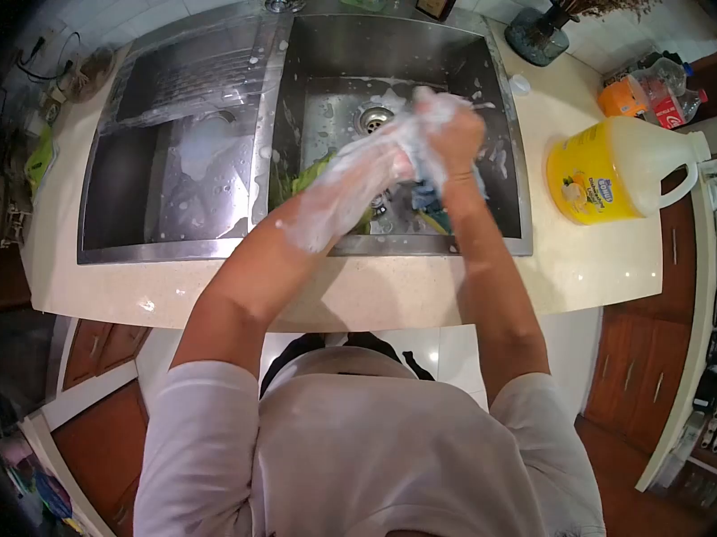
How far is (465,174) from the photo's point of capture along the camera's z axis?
0.283m

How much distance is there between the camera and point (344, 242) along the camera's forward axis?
0.340 meters

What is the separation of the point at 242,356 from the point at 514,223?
397 mm

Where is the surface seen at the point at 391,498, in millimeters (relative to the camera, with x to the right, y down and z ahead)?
(20, 157, 138)

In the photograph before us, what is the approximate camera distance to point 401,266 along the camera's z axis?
35.1cm

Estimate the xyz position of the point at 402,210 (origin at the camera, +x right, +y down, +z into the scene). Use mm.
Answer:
(88, -117, 543)

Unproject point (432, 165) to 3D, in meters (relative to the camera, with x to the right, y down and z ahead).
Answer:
(0.082, -0.117, 0.289)

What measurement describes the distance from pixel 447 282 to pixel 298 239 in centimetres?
21.3

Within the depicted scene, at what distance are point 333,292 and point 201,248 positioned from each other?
1.454 ft

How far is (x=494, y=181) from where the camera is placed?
0.417 meters

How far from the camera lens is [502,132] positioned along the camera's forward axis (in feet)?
1.225

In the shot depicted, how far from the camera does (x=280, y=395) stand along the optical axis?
210 mm

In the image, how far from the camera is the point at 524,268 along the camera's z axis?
1.219ft

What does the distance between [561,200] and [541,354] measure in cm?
25.3

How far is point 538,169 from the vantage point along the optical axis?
1.187 ft

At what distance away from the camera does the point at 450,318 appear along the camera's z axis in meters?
0.357

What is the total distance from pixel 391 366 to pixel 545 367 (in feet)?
0.711

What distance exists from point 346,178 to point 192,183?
1.502ft
